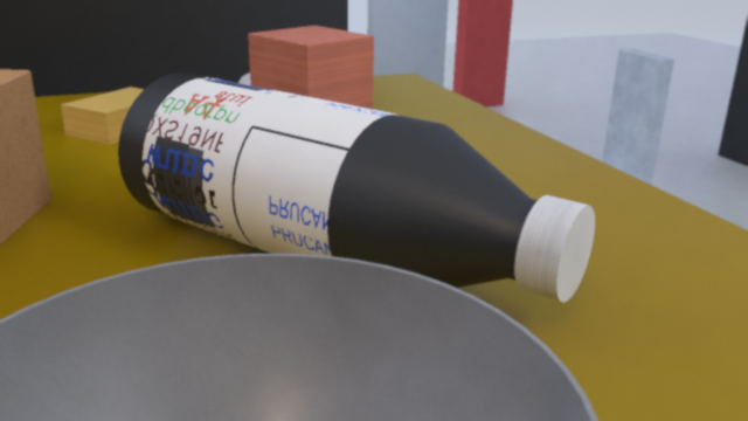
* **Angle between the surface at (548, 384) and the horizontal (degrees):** 84°
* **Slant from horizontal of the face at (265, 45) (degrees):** 90°
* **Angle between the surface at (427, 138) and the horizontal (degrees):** 29°
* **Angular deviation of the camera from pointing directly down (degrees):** 68°
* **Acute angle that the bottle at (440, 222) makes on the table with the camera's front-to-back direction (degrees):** 56°
